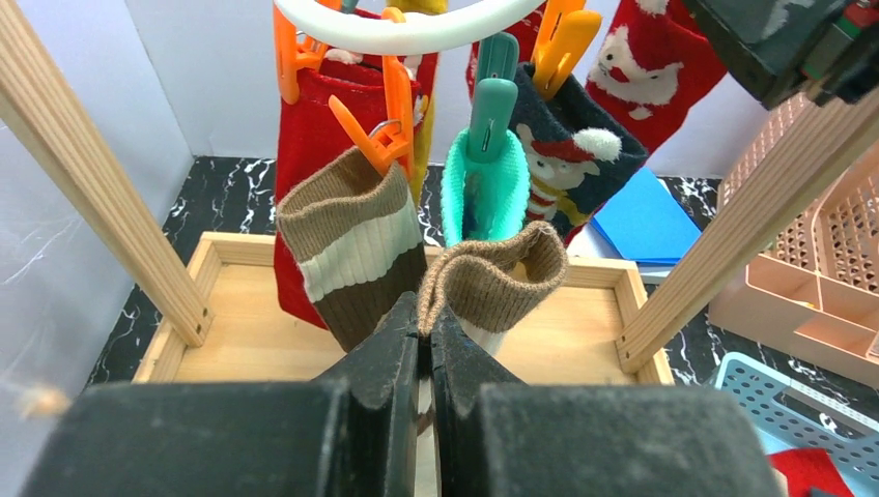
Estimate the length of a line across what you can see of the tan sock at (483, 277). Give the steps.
Physical span ≈ 3.0 cm
Endpoints: (452, 247), (524, 317)
Span in pixels = √((524 − 452)² + (317 − 247)²) = 100 px
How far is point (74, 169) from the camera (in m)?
0.31
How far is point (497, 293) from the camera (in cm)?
12.5
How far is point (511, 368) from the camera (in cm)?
53.2
